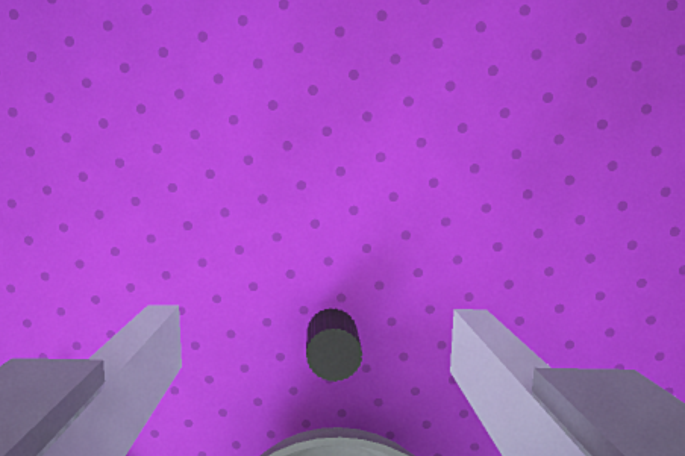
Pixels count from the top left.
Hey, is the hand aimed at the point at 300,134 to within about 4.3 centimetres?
Nope.

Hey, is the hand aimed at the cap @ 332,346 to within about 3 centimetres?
Yep.

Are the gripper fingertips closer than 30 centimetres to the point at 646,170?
Yep.

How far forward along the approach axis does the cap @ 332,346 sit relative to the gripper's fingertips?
About 0.7 inches.

